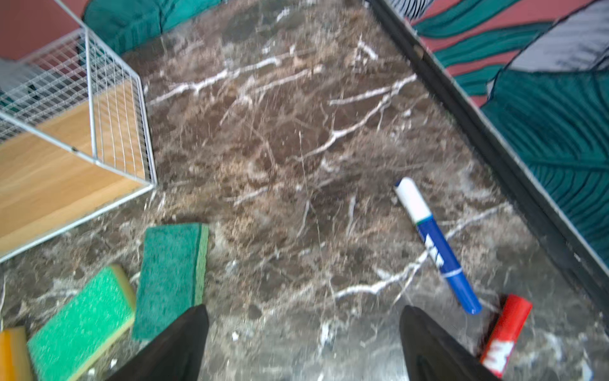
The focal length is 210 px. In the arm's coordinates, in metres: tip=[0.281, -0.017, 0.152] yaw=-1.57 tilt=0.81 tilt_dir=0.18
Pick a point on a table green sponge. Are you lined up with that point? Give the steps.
Table green sponge: pixel (172, 278)
Going straight down, the gripper lands at: (324, 293)
Gap right in the image ≈ -0.168 m
Gap up in the image ≈ 0.015 m
Image right, in the arm's axes = (cos(yaw), sin(yaw)) = (cos(-1.57), sin(-1.57)) = (0.001, -1.000)
Image up, in the arm's axes = (-sin(yaw), cos(yaw)) = (1.000, 0.001)
Move = gap right * image right + gap up * image up = -0.168 * (0.001, -1.000) + 0.015 * (1.000, 0.001) = (0.015, 0.168) m
Target = tip + move = (0.281, -0.017) + (0.015, 0.168) = (0.296, 0.151) m
Distance to move = sqrt(0.015^2 + 0.168^2) = 0.169 m
Lined up (within 0.02 m)? 0.169 >= 0.02, so no
